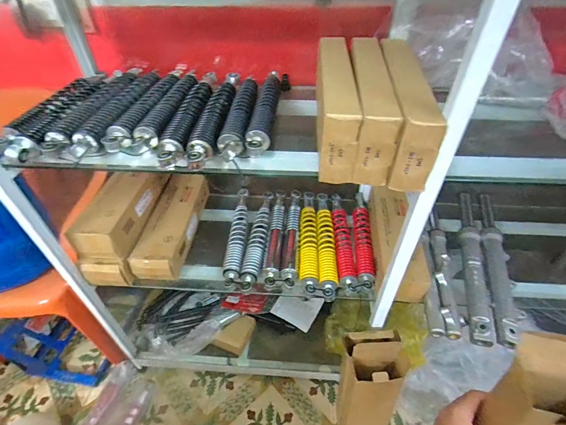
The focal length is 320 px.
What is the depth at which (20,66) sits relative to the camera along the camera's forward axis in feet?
2.501

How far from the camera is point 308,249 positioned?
2.693 feet

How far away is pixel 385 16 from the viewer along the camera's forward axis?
26.87 inches

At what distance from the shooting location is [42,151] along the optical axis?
0.534m

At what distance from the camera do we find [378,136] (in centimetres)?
43.5

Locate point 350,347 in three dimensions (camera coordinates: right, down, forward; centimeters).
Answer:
(16.1, 32.3, 75.7)

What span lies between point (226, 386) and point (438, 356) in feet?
2.222

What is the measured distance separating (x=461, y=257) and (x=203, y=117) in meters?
0.690

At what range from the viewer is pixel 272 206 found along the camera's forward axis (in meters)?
0.944

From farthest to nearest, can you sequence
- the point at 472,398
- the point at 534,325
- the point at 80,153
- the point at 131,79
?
1. the point at 534,325
2. the point at 131,79
3. the point at 80,153
4. the point at 472,398

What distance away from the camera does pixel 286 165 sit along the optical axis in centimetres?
55.4

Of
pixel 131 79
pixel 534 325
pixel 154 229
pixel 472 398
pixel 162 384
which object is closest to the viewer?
pixel 472 398

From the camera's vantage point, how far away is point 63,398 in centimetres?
103.4

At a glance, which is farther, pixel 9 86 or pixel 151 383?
pixel 151 383

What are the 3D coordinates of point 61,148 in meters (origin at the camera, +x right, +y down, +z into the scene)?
(-0.370, -0.108, 0.531)

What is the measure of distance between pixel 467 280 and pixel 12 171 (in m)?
0.958

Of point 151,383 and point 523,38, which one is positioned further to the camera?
point 151,383

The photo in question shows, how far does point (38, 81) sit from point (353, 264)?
909 mm

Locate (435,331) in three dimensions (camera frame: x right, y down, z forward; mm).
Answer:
(315, 245, 655)

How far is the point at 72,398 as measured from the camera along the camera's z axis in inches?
40.69

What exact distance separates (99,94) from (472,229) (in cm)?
93.6

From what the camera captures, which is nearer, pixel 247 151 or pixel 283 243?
pixel 247 151

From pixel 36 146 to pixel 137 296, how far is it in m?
0.907
